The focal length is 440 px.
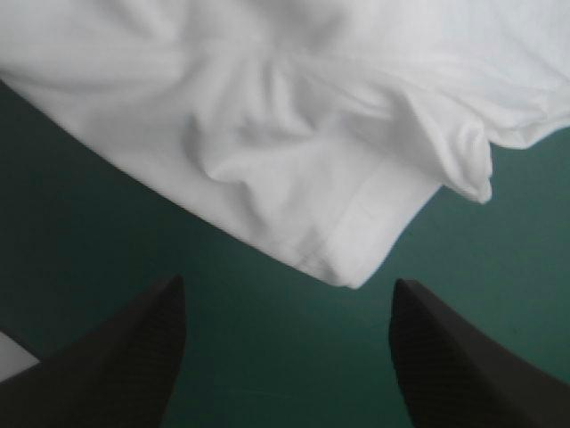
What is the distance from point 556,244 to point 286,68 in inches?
6.51

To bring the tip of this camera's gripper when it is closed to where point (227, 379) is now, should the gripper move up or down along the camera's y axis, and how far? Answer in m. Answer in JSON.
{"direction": "down", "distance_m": 0.063}

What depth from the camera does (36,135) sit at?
0.182 m

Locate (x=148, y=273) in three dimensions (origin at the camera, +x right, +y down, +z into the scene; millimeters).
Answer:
(-63, 37, 204)

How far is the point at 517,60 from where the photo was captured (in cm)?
19.4

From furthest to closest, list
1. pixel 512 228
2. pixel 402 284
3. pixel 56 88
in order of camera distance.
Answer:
1. pixel 512 228
2. pixel 56 88
3. pixel 402 284

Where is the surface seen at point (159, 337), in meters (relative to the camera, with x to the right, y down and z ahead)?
(-0.028, 0.033, 0.100)

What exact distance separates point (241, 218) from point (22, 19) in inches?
4.23

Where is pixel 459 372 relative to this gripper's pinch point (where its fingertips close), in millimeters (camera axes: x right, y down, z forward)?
(31, 0, -41)

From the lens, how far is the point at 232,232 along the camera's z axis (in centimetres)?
19.3

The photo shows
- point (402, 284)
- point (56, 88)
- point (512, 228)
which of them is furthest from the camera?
point (512, 228)

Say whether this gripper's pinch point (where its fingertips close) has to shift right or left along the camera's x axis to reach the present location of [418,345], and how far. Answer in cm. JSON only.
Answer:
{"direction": "right", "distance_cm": 2.9}

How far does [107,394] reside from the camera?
7.3 cm

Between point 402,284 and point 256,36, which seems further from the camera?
point 256,36

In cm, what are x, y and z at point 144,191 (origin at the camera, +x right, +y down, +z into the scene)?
(-6.1, -0.1, 19.4)

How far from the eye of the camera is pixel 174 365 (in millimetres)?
111

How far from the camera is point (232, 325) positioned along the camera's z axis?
0.713ft

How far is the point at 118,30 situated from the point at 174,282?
100mm

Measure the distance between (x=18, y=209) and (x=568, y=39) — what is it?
249 mm

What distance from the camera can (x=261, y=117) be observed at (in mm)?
182

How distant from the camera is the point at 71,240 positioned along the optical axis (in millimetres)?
196

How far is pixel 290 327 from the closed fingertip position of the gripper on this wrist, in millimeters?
106

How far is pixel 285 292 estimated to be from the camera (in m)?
0.216

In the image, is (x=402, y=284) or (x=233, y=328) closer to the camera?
(x=402, y=284)

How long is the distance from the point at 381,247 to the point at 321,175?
0.046m

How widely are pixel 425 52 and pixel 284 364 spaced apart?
16.4 centimetres

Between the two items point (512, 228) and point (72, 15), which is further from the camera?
point (512, 228)
